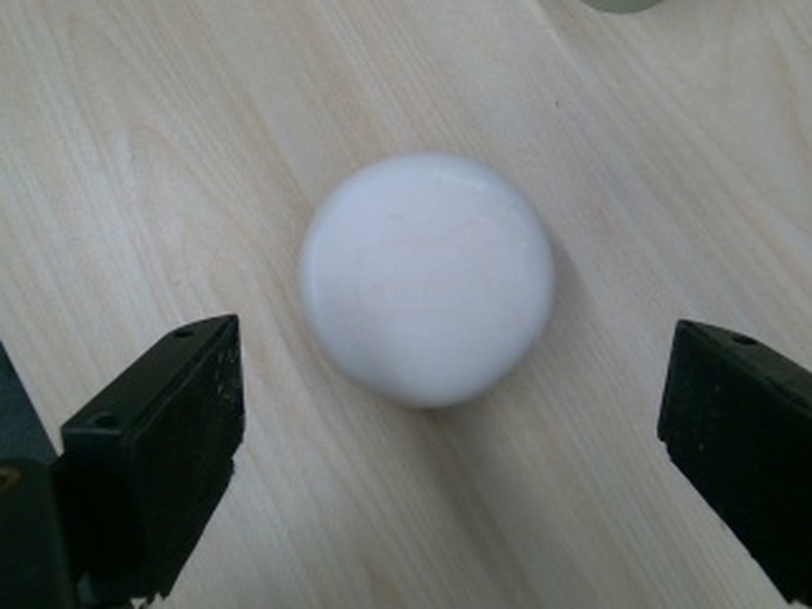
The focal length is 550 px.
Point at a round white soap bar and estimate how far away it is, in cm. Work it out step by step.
Location: (427, 275)
Edges: (337, 187), (513, 363)
Apparent size = sqrt((513 - 337)^2 + (363 - 187)^2) = 249 px
Physical size: about 6.1 cm
Distance = focal length * physical size / apparent size = 550 * 6.1 / 249 = 13.5 cm
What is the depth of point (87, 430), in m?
0.062
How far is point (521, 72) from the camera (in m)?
0.172
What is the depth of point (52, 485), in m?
0.060
